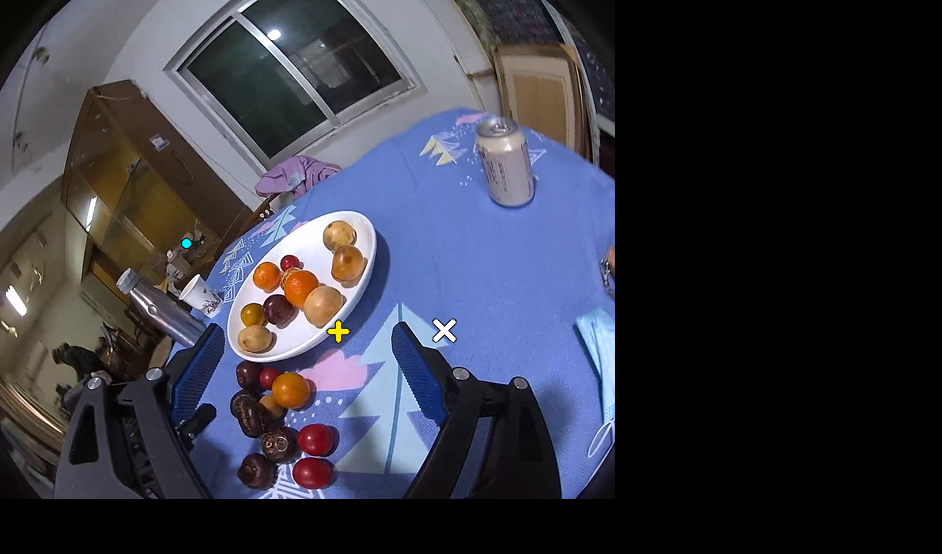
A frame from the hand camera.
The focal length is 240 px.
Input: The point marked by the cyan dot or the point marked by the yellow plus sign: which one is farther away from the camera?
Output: I'd go with the point marked by the cyan dot.
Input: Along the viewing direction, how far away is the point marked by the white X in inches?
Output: Estimated at 6.8 in.
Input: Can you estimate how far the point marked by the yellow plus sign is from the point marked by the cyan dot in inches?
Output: Straight line: 68.4 in.
